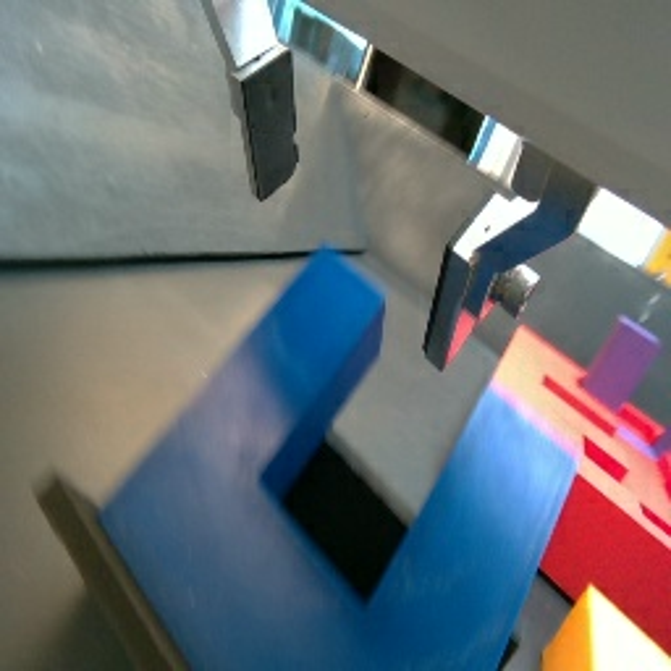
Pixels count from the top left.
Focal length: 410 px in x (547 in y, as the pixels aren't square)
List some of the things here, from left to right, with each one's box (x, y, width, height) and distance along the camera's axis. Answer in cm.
- blue U-shaped block: [100, 249, 474, 422]; 11.1 cm
- red shape sorter box: [493, 328, 178, 325]; 21.8 cm
- purple block: [582, 317, 79, 95]; 34.4 cm
- purple block: [616, 427, 42, 32]; 35.5 cm
- yellow block: [645, 233, 26, 53]; 49.1 cm

